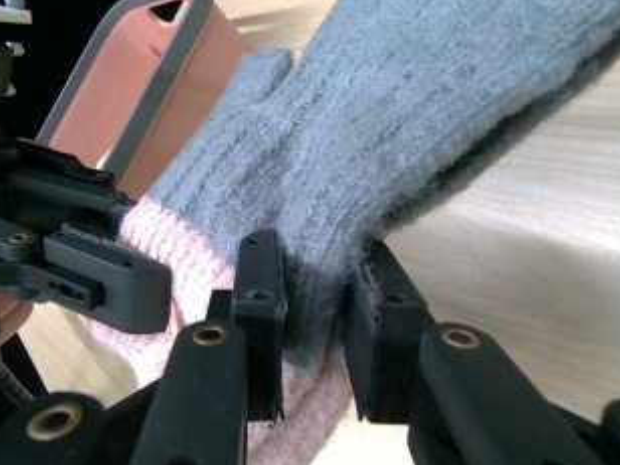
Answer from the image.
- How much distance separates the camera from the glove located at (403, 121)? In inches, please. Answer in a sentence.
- In this image, the depth of the glove located at (403, 121) is roughly 3.6 inches.
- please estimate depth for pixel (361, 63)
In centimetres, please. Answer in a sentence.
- From where the picture was taken, pixel (361, 63) is about 10.7 centimetres away.
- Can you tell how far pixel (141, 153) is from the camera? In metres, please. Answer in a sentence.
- From where the picture was taken, pixel (141, 153) is about 0.296 metres away.
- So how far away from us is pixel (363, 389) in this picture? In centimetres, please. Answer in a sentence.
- Measured from the camera, pixel (363, 389) is 7.9 centimetres away.
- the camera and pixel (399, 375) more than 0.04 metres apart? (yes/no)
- yes
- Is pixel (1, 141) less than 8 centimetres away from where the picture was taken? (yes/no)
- no
